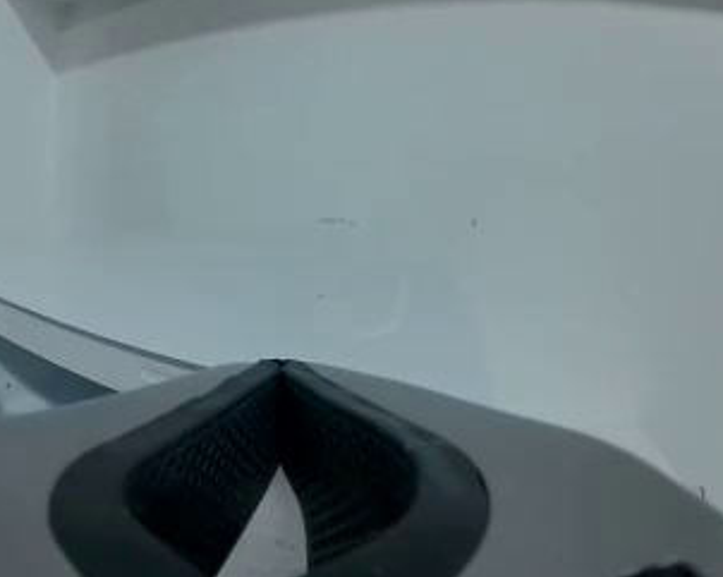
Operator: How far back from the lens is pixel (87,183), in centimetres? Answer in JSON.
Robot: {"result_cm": 51.6}
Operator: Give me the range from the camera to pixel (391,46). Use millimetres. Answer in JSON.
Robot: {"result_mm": 395}
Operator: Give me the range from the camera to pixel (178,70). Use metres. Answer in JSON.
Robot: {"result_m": 0.437}
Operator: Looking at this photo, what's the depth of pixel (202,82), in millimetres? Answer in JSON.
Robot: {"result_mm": 439}
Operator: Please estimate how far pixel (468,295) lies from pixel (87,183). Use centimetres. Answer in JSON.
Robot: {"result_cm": 65.3}
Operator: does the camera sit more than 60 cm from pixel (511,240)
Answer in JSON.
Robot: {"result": false}
